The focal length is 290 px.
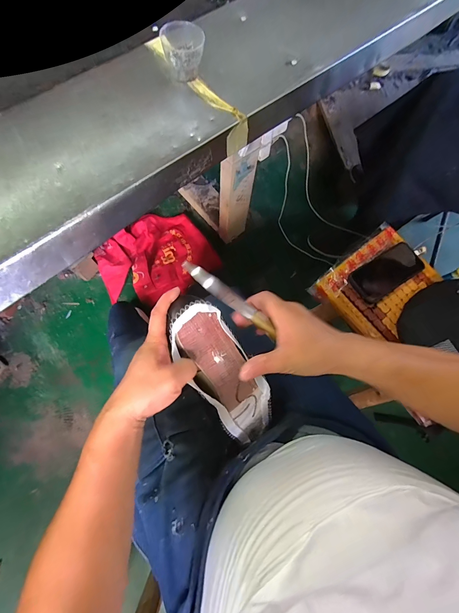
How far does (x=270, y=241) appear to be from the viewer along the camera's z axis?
1.063 m

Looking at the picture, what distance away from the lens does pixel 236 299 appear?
1.043ft

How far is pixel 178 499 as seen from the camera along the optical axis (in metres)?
0.408

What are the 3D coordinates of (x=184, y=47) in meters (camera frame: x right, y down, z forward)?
(-0.067, -0.387, 0.431)

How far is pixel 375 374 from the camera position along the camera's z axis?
31.9 cm

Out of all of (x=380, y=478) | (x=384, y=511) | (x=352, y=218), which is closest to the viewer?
(x=384, y=511)

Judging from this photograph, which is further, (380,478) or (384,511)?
(380,478)

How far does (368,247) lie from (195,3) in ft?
1.992

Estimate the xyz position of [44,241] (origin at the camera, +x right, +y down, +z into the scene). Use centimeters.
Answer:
(-23.6, -8.4, 36.7)

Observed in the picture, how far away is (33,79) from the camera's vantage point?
0.473 m

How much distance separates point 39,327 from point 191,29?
952 mm

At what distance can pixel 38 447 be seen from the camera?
88.6cm

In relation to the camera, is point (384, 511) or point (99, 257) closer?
point (384, 511)

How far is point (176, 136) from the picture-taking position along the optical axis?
423mm

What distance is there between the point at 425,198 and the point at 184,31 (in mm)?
627

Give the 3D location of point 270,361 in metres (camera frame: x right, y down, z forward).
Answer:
(0.047, 0.062, 0.325)

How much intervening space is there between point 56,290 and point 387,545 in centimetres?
110.8

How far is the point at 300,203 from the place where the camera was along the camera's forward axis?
104.8cm

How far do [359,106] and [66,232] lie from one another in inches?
54.06

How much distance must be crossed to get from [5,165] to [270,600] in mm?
574

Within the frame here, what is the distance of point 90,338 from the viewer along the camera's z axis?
0.996m

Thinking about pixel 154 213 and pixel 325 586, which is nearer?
pixel 325 586

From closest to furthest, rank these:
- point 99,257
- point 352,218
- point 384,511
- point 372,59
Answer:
1. point 384,511
2. point 372,59
3. point 352,218
4. point 99,257
